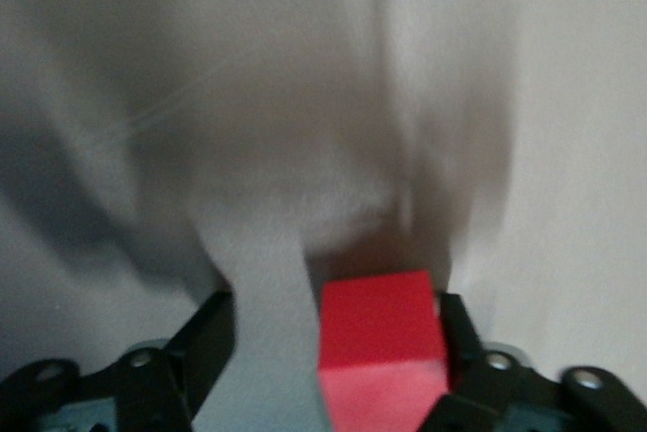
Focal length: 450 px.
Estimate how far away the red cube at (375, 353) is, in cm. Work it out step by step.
Physical size ≈ 3.4 cm
Edge pixels: (319, 356), (444, 350)
Size in pixels = √((444 − 319)² + (356 − 350)²) = 125 px
Distance = focal length × physical size ÷ size in pixels = 450 × 3.4 ÷ 125 = 12.2 cm
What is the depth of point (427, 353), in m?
0.118
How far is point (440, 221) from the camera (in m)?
0.143
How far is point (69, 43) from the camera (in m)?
0.113
